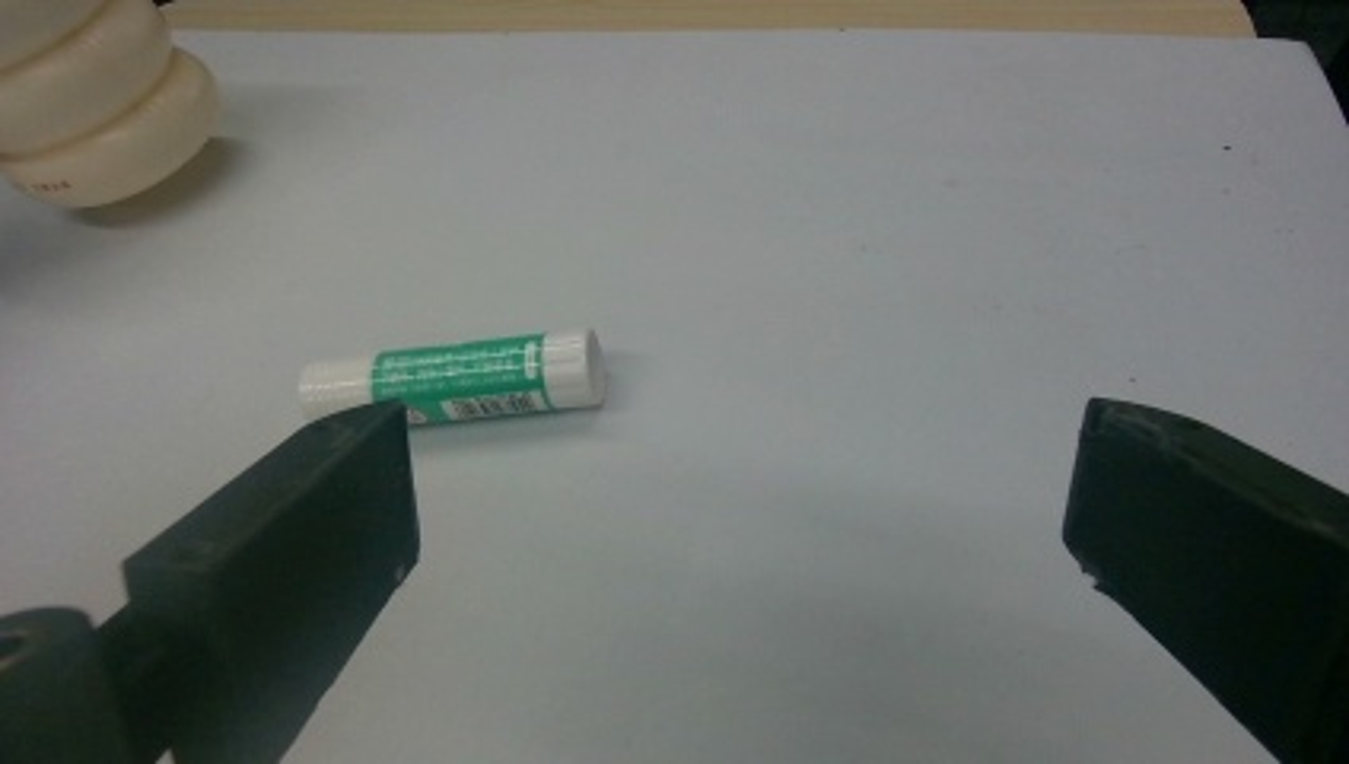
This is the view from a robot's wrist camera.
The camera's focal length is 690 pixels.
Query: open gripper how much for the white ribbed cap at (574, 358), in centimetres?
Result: 1.8cm
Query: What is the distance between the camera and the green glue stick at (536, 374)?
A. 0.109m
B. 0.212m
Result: B. 0.212m
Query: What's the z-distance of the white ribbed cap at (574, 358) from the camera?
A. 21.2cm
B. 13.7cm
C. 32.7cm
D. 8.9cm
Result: A. 21.2cm
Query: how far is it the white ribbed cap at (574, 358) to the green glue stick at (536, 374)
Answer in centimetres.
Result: 1.3cm
